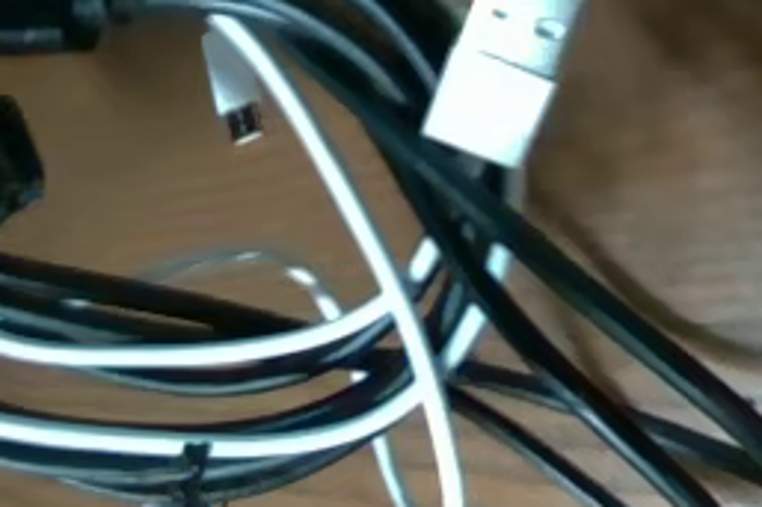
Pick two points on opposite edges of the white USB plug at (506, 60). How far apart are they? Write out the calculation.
Real size ≈ 1.4 cm
Edge pixels: (456, 41), (556, 80)
Size in the image = √((556 - 456)² + (80 - 41)²) = 107 px
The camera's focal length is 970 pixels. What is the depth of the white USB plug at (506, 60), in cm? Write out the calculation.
Distance = focal length × real size / size in the image = 970 × 1.4 / 107 = 12.7 cm
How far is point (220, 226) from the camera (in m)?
0.244
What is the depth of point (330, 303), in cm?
22.5
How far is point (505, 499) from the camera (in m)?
0.203
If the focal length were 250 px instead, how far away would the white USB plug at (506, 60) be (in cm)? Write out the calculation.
Distance = focal length × real size / size in the image = 250 × 1.4 / 107 = 3.3 cm
